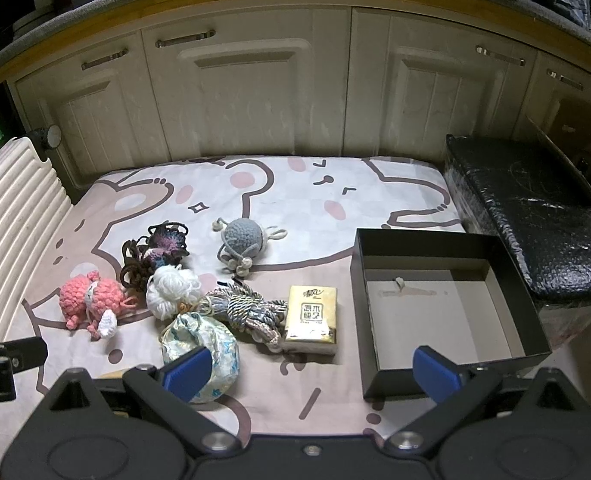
> How far does the camera sit from the spot at pixel <193, 67>? [mm]
From the viewpoint of this photo, the spot at pixel <193, 67> is 482 mm away.
> i need the depth for the spot at pixel <320, 114>
[mm]
The camera depth at the spot at pixel <320, 114> is 548 mm.
> Please report the distance between the lens and the spot at pixel <222, 110>. [mm]
From the viewpoint of this photo, the spot at pixel <222, 110> is 545 mm away.
> distance camera the spot at pixel <78, 138>
[mm]
From the viewpoint of this photo, the spot at pixel <78, 138> is 561 mm away.
> Now determine: the spot at pixel <143, 252> or the spot at pixel <242, 125>, which is farther from the camera?
Comparing the spot at pixel <242, 125> and the spot at pixel <143, 252>, the more distant object is the spot at pixel <242, 125>.
> Depth estimate for the spot at pixel <579, 342>, please. [mm]
The camera depth at the spot at pixel <579, 342> is 462 mm.
